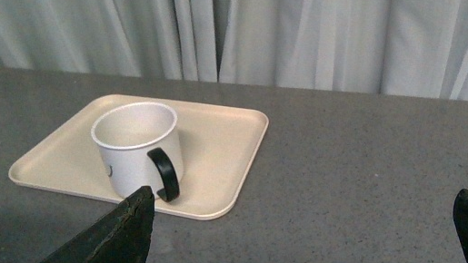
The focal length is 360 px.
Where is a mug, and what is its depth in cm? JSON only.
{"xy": [135, 136], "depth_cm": 47.1}
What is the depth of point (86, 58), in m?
0.754
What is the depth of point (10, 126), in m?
0.576
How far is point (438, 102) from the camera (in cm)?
62.4
